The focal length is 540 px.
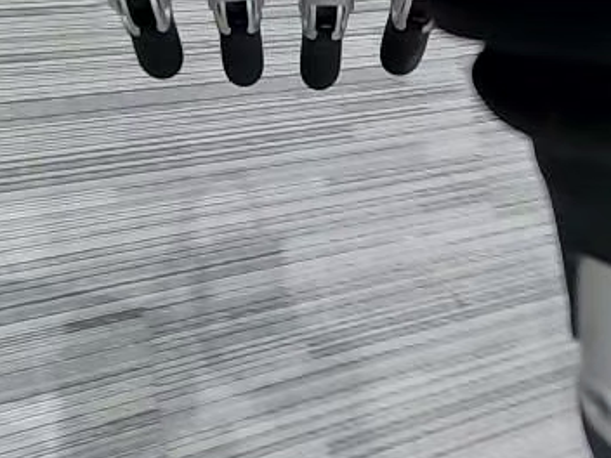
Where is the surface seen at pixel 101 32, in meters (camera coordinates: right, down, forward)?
(-0.233, -0.225, 0.609)

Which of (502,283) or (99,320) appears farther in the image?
(502,283)

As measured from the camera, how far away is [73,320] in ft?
1.88

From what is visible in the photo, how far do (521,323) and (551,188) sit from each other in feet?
2.35

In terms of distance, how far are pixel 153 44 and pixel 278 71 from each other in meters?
0.52

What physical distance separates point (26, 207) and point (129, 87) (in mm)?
170

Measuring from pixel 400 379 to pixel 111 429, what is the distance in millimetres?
326

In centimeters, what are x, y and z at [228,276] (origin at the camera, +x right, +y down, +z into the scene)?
(-8.8, 5.3, 62.0)

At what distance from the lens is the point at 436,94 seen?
0.72 m

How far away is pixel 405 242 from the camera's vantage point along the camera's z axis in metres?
0.69

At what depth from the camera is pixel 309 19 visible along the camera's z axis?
0.540 ft

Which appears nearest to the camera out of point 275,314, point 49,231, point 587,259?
point 587,259

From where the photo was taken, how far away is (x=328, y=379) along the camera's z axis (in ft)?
2.10

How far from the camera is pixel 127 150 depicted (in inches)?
23.77

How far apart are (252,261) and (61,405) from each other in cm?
24.1

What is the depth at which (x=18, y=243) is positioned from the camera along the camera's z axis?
0.56m

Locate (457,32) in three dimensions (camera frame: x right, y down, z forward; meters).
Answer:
(0.018, -0.023, 0.062)

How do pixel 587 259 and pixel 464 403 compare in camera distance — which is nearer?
pixel 587 259

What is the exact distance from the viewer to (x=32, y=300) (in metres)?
0.56

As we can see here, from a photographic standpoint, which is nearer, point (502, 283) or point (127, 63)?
point (127, 63)

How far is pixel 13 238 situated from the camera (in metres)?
0.56

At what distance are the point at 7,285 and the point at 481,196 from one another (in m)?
0.57

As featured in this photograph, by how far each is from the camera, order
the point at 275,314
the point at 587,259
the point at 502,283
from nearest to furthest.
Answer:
the point at 587,259 → the point at 275,314 → the point at 502,283
